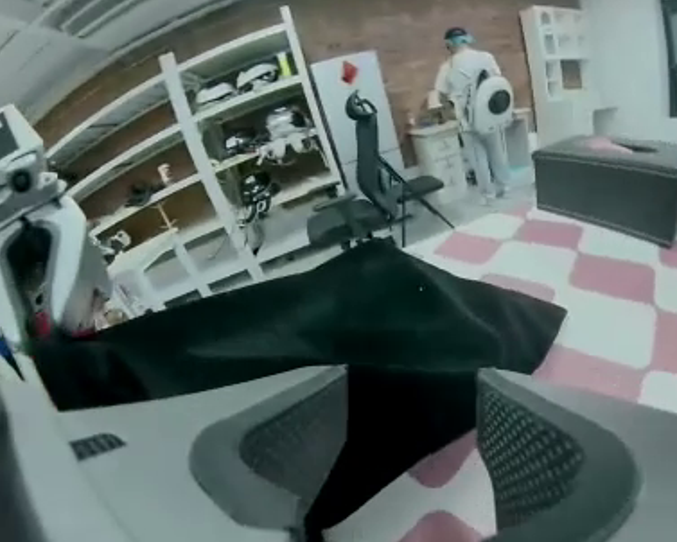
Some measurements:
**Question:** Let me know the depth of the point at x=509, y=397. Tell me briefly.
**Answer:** The point at x=509, y=397 appears at a camera distance of 7 centimeters.

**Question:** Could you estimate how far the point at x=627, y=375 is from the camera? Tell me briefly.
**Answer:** The point at x=627, y=375 sits 11 centimeters from the camera.

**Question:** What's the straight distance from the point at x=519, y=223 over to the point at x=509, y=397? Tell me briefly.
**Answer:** The real-world distance between the point at x=519, y=223 and the point at x=509, y=397 is approximately 34 centimeters.

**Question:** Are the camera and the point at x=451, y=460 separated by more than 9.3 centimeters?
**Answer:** yes

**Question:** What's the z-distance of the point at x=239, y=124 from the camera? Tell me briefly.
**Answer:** The point at x=239, y=124 lies at roughly 235 centimeters from the camera.

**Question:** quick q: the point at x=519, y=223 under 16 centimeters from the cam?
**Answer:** no

